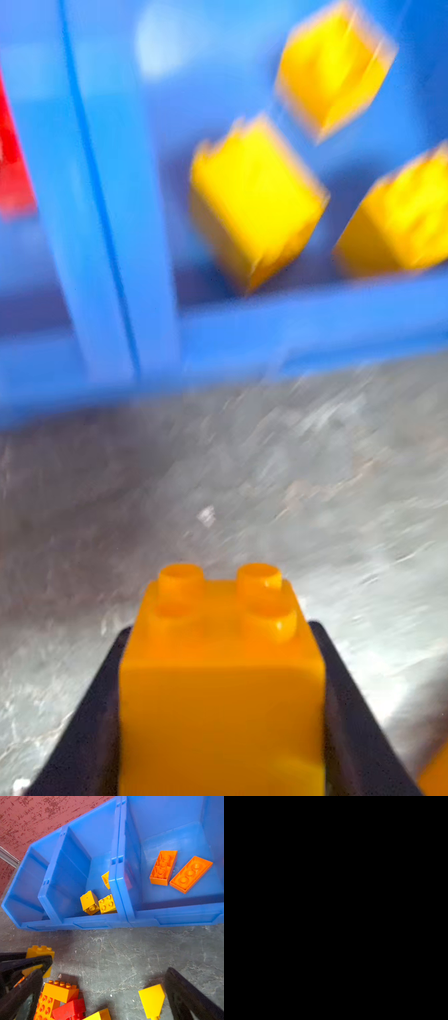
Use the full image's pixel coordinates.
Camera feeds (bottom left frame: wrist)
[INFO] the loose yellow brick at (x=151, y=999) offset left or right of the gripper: right 7 centimeters
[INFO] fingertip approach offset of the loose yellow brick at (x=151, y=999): 3 centimeters
